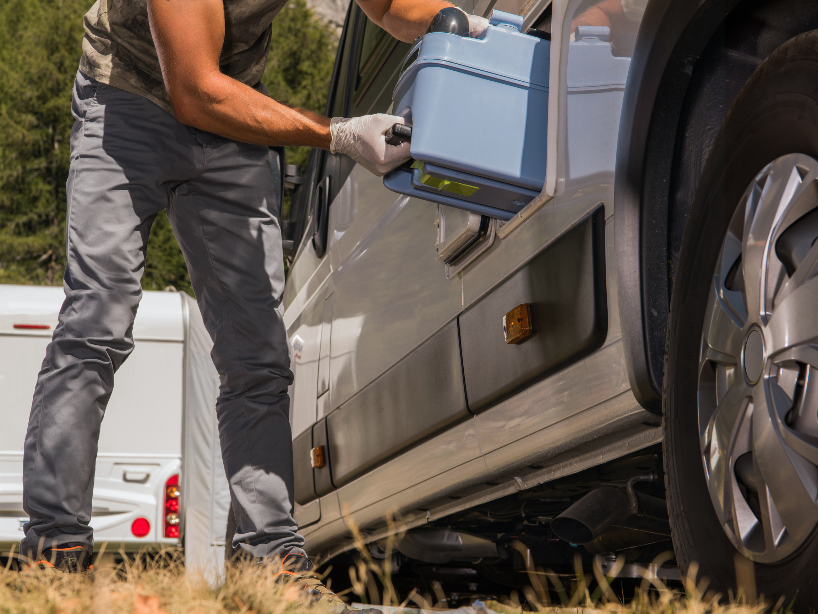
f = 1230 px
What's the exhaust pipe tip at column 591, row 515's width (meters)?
0.08
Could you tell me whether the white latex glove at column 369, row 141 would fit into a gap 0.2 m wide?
yes
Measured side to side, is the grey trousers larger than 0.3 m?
yes
